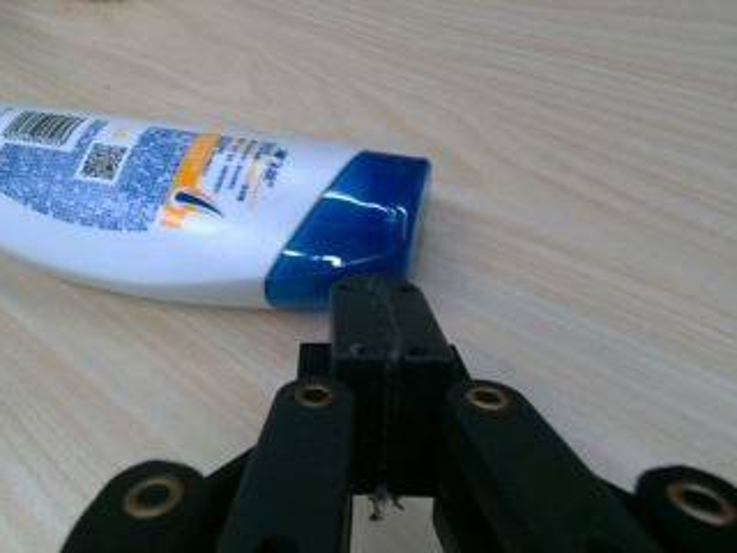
<question>What is the direct line distance between the blue cap located at column 353, row 231 and the bottle located at column 134, row 197? In m, please.</question>
<answer>My estimate is 0.066 m.</answer>
<question>Can you tell how far the blue cap located at column 353, row 231 is from the camera? In m, please.</question>
<answer>0.135 m.</answer>
<question>Is the bottle located at column 134, row 197 less than 0.28 m from the camera?</question>
<answer>Yes.</answer>
<question>In the actual world, the spot at column 358, row 528 is how far from the spot at column 187, row 298? In m, please.</question>
<answer>Roughly 0.080 m.</answer>
